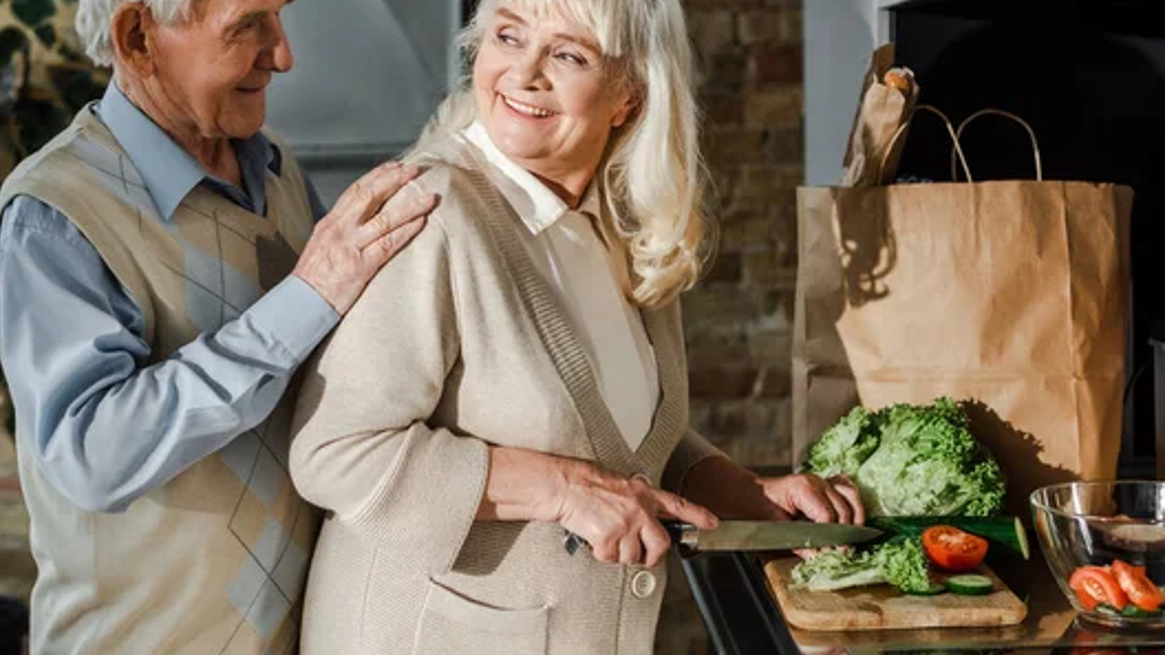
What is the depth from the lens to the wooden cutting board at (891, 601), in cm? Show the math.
Opposite edges: (771, 593), (1025, 606)
True size across the line of sight ≈ 24.2 cm
Size in pixels = sqrt((1025 - 771)^2 + (606 - 593)^2) = 254 px
Focal length ≈ 1430 px
Distance from the camera = focal length * true size / size in pixels = 1430 * 24.2 / 254 = 136.2 cm
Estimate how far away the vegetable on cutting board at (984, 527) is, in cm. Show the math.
Opposite edges: (872, 518), (1029, 545)
True size across the line of sight ≈ 17.0 cm
Size in pixels = sqrt((1029 - 872)^2 + (545 - 518)^2) = 159 px
Distance from the camera = focal length * true size / size in pixels = 1430 * 17.0 / 159 = 152.9 cm
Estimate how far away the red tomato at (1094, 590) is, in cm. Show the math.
Opposite edges: (1069, 587), (1121, 588)
True size across the line of sight ≈ 4.8 cm
Size in pixels = sqrt((1121 - 1069)^2 + (588 - 587)^2) = 52 px
Distance from the camera = focal length * true size / size in pixels = 1430 * 4.8 / 52 = 132.0 cm
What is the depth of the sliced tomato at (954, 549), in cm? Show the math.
Opposite edges: (922, 547), (988, 547)
True size across the line of sight ≈ 6.8 cm
Size in pixels = 988 - 922 = 66 px
Distance from the camera = focal length * true size / size in pixels = 1430 * 6.8 / 66 = 147.3 cm
